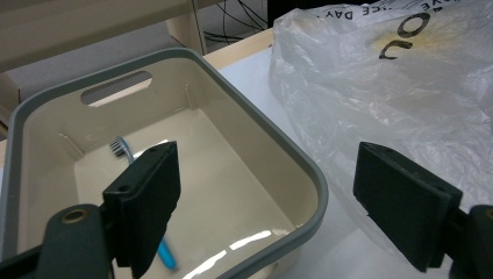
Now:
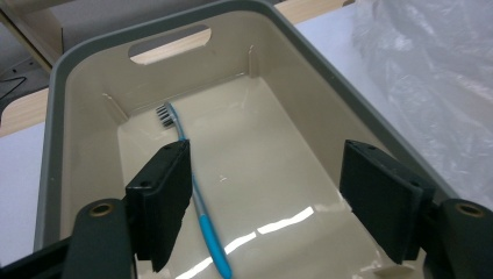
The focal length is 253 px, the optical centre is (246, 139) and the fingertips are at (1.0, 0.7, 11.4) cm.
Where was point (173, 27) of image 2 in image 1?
[118, 74]
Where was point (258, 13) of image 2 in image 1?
[188, 59]
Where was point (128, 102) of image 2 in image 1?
[83, 141]
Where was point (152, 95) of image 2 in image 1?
[105, 133]
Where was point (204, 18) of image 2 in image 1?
[143, 65]
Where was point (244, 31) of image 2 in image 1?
[179, 74]
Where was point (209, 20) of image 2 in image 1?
[148, 67]
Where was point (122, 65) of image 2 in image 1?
[76, 108]
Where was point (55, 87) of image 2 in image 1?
[13, 131]
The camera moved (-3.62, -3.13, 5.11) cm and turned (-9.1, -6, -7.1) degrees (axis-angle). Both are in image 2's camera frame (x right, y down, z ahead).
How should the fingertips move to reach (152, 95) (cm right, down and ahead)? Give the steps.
Same point in image 1: (105, 133)
Lens distortion: small
Corrected for the turn = (105, 133) rotated by (9.1, 6, 7.1) degrees = (140, 78)
Parallax in y = 78 - 95 = -17 px
Pixels from centre = 78 - 139 = -61 px
Depth = (focal length * move down - pixels from centre * move ahead) / parallax = (253 * (-3.13) - (-61) * 5.11) / (-17) = (-791.89 - (-311.71)) / (-17) = -480.18 / (-17) = 28.2 cm
Right of the camera = (x - centre x) * depth / focal length = (152 - 246) * 28.2 / 253 = -10.5 cm
Down from the camera = (y - centre y) * depth / focal length = (95 - 139) * 28.2 / 253 = -4.9 cm
Offset = (right, down, depth) - fingertips = (-10.5, -4.9, 28.2) - (1.0, 0.7, 11.4) = (-11.5, -5.6, 16.8) cm
Between the fingers? no
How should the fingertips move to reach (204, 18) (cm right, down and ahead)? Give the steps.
Same point in image 1: (143, 65)
Lens distortion: small
Corrected for the turn = (143, 65) rotated by (9.1, 6, 7.1) degrees = (180, 11)
Parallax in x = 180 - 204 = -24 px
Pixels from centre = 180 - 246 = -66 px
Depth = (focal length * move right - pixels from centre * move ahead) / parallax = (253 * (-3.62) - (-66) * 5.11) / (-24) = (-915.86 - (-337.26)) / (-24) = -578.6 / (-24) = 24.1 cm
Right of the camera: about -4.1 cm
Down from the camera: about -11.7 cm
Offset = (right, down, depth) - fingertips = (-4.1, -11.7, 24.1) - (1.0, 0.7, 11.4) = (-5.1, -12.4, 12.7) cm
Between the fingers? no
